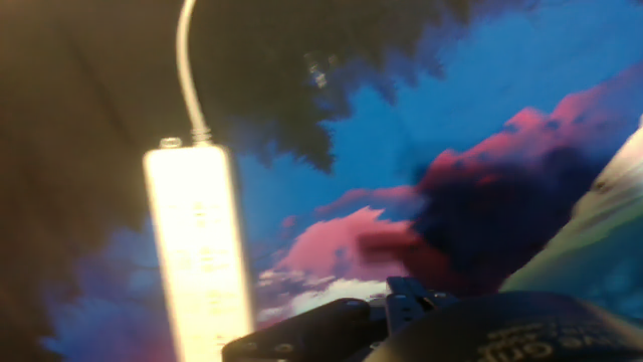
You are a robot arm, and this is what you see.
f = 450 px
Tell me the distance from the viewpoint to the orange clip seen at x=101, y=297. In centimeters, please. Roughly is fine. Orange clip not found
how far away is the power strip seen at x=201, y=250 from the camera in this shot
In centimeters, please. Roughly is fine. 42
Estimate the camera's range to pixel x=132, y=25. In centimeters, please. Roughly is fine. 41
